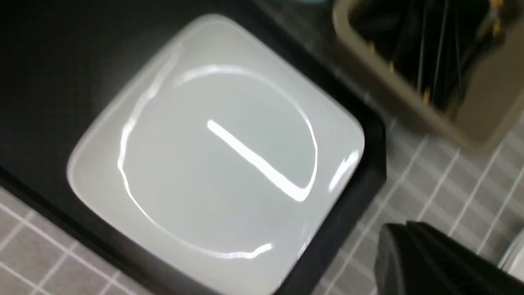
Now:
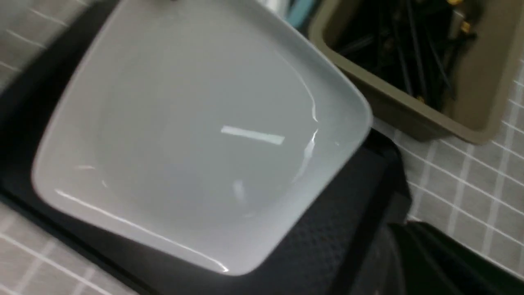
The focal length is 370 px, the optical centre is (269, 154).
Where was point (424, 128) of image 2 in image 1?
[420, 125]
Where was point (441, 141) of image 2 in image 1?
[432, 136]
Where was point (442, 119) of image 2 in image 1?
[443, 125]
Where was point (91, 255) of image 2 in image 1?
[39, 200]
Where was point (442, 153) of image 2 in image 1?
[430, 150]
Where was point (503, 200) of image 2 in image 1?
[474, 208]
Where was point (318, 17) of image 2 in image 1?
out of view
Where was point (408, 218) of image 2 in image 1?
[379, 211]
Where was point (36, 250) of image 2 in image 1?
out of view
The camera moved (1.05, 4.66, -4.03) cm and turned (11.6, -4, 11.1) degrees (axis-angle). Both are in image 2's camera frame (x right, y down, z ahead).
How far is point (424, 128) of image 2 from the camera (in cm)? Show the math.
Same point in image 1: (420, 125)
Lens distortion: small
Without the rotation = (420, 125) rotated by (-11.6, 4, -11.1) degrees = (449, 168)
Shift in y = 168 - 128 = 40 px
Pixels from centre = 168 - 154 = 14 px
Depth = (focal length · move down - pixels from centre · move ahead) / shift = (370 · 4.66 - 14 · (-4.03)) / 40 = (1724.2 - (-56.42)) / 40 = 1780.62 / 40 = 44.5 cm
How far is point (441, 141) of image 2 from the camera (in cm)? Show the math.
Same point in image 1: (432, 136)
Lens distortion: small
Without the rotation = (432, 136) rotated by (-11.6, 4, -11.1) degrees = (465, 177)
Shift in y = 177 - 141 = 36 px
Pixels from centre = 177 - 154 = 23 px
Depth = (focal length · move down - pixels from centre · move ahead) / shift = (370 · 4.66 - 23 · (-4.03)) / 36 = (1724.2 - (-92.69)) / 36 = 1816.89 / 36 = 50.5 cm
